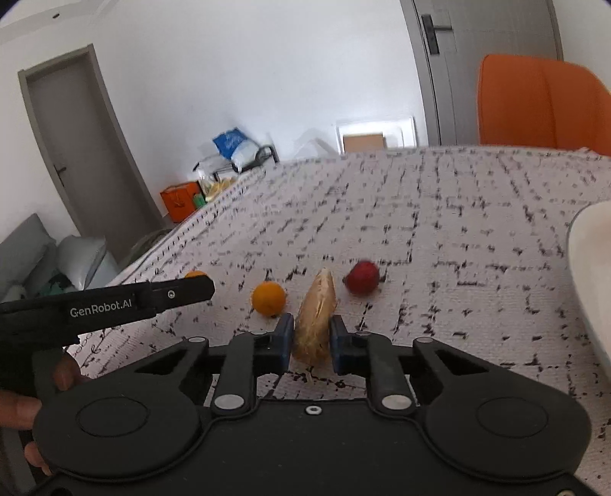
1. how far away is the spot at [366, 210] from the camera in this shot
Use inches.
About 11.0 in
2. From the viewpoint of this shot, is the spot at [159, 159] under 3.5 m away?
Yes
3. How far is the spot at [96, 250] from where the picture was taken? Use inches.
About 47.0 in
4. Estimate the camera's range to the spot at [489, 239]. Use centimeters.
About 19.8 cm
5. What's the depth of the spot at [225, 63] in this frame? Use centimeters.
About 154.5 cm
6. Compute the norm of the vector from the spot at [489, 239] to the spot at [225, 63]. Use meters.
About 1.986 m
